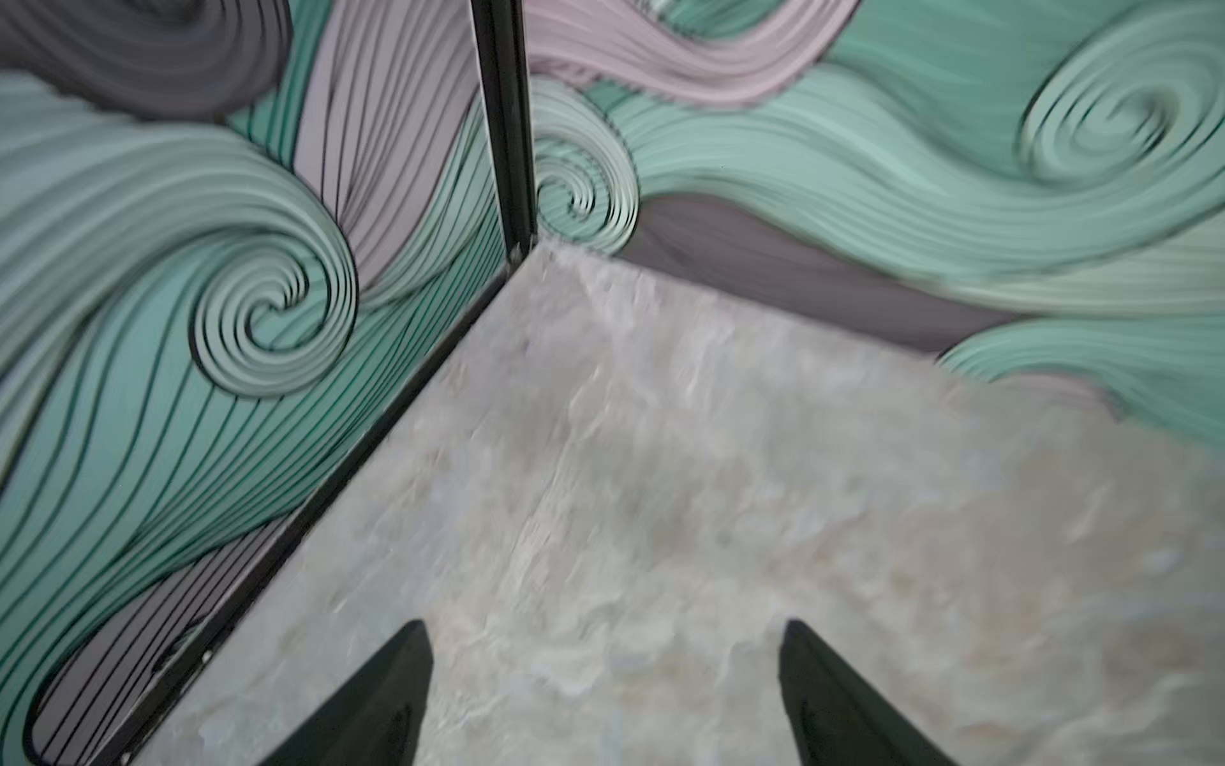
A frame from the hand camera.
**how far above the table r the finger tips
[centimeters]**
Approximately 17.7 cm

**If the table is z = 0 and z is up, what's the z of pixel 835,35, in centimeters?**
Approximately 19.4 cm

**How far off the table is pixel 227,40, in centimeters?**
Approximately 20.5 cm

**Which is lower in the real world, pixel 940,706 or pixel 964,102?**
Pixel 940,706

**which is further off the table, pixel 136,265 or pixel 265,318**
Pixel 136,265

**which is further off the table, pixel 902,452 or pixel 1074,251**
Pixel 1074,251

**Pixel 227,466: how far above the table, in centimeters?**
Approximately 2.9 cm

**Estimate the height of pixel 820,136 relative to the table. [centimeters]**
Approximately 13.6 cm

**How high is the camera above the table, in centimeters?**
Approximately 28.3 cm

